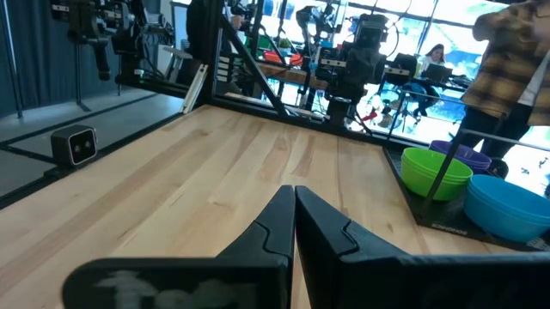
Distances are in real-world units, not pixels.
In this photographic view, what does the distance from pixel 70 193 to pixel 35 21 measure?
9.506ft

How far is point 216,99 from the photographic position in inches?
31.23

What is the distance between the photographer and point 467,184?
0.476 meters

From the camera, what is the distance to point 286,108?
773 mm

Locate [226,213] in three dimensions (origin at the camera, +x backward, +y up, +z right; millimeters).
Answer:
(-364, -79, -62)

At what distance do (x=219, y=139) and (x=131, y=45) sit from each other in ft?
1.455

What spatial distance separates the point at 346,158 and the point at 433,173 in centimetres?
18.3

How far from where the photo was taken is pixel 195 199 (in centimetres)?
37.9

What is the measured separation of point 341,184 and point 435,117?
4239 mm

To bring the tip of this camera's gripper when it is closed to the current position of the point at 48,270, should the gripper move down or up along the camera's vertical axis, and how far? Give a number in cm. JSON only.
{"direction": "down", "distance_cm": 8.5}

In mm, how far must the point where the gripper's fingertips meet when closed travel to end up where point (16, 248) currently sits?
299

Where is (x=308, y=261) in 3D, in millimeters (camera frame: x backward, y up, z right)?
(-84, -33, 11)

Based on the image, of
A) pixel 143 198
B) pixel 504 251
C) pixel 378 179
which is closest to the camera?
pixel 143 198

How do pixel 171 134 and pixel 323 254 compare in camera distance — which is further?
pixel 171 134

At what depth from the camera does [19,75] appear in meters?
2.315

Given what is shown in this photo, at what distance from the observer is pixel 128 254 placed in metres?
0.274

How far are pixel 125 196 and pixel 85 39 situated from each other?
0.510 meters

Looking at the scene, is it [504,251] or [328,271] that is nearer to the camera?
[328,271]

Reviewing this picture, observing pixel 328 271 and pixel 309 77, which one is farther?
pixel 309 77

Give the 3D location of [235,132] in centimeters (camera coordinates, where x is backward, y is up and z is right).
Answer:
(-63.2, 4.6, -8.6)

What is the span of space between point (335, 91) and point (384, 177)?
0.255m

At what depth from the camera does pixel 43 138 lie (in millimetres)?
2086

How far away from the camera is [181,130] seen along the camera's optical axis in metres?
0.585

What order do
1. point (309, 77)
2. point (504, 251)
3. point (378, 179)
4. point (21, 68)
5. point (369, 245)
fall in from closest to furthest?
point (369, 245) → point (504, 251) → point (378, 179) → point (309, 77) → point (21, 68)

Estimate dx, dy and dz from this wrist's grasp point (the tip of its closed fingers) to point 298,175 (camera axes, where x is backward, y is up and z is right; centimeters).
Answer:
(-39.0, -2.2, 3.4)

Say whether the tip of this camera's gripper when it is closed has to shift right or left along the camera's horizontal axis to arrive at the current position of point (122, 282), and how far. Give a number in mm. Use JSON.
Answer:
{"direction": "left", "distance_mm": 29}

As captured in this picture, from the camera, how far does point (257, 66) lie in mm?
722
